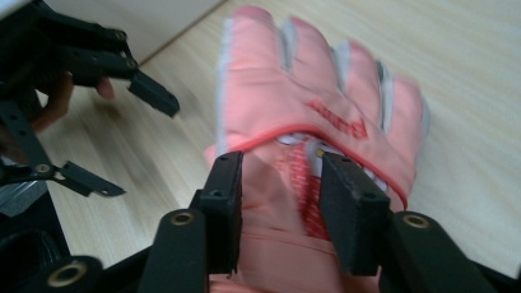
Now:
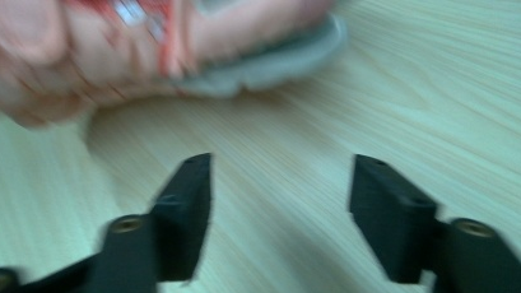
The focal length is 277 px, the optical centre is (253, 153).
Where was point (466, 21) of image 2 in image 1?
out of view
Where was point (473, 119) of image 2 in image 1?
out of view
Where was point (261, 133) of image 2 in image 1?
hidden
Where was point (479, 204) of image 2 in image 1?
out of view
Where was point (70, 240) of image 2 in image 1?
out of view
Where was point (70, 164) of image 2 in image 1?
hidden
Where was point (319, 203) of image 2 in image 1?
out of view
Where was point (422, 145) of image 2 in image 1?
out of view
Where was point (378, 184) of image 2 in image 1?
on the gripper
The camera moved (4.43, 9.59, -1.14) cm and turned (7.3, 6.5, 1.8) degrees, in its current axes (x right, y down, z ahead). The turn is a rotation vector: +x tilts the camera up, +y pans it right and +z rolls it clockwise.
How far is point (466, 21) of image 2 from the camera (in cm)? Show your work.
In image 1: out of view, so can't triangulate
Estimated depth ≈ 18.8 cm
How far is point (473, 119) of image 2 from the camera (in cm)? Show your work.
In image 1: out of view, so can't triangulate
Estimated depth ≈ 15.2 cm
